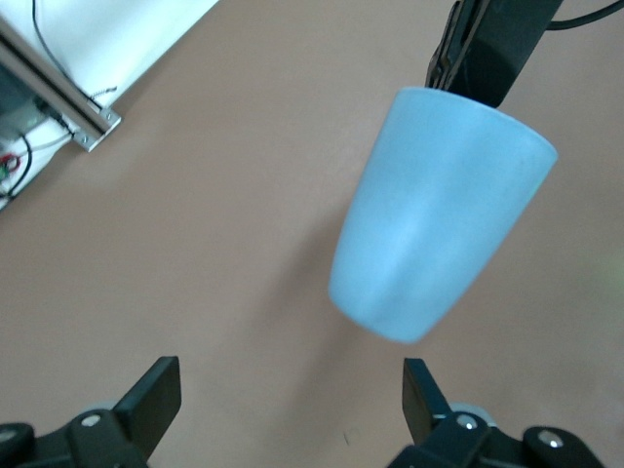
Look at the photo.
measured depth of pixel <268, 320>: 0.62 m
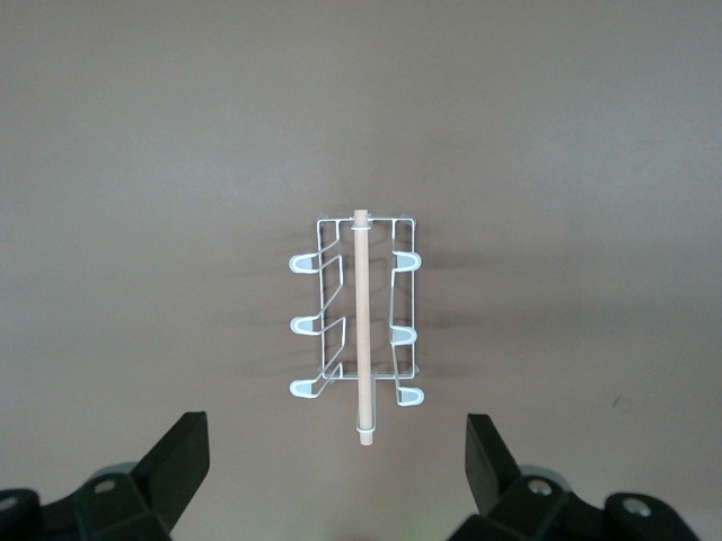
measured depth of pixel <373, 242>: 0.61 m
